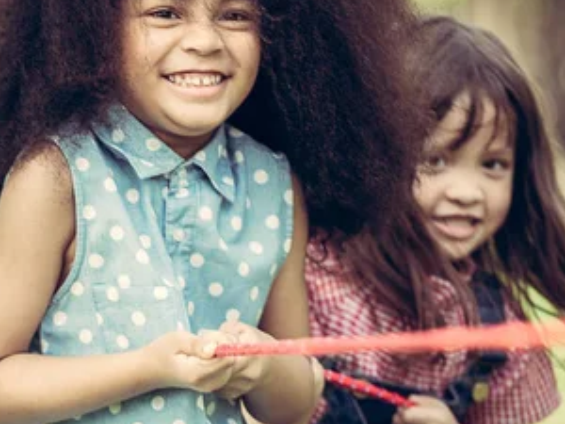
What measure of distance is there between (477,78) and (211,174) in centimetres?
69

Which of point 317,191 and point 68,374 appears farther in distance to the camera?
point 317,191

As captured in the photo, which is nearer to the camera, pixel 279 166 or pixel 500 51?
pixel 279 166

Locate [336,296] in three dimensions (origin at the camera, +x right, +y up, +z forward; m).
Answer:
(0.10, -0.16, 2.35)

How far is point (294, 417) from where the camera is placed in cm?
208

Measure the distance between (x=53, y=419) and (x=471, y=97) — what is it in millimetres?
1039

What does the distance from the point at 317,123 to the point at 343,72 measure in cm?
10

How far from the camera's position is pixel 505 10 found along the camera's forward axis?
14.6 m

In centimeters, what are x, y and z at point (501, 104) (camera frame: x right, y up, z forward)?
(41, 20, 240)

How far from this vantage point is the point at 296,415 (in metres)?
2.08

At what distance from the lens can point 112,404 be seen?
1.80m

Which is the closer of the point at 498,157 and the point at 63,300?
the point at 63,300

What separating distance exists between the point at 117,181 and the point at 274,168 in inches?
11.7

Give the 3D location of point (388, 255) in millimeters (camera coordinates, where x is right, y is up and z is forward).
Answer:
(195, -79, 2319)

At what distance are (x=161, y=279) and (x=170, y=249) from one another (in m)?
0.06

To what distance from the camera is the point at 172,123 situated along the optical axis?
1.86 meters

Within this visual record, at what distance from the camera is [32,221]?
1769 millimetres

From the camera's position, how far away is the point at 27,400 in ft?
5.75

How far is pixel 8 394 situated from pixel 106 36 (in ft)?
1.79

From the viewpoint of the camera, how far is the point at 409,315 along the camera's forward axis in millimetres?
2347

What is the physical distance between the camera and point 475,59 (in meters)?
2.39
